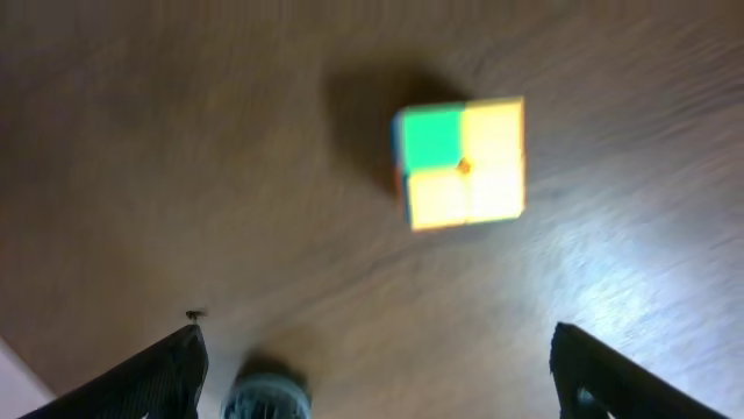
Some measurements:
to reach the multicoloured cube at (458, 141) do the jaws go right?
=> yes
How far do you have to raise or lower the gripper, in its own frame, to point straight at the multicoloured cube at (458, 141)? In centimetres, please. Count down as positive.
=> -3.1
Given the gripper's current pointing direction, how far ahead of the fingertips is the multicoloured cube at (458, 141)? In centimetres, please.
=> 8.2
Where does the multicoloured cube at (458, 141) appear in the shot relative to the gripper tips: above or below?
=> above
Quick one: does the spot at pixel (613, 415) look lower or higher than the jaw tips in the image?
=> lower
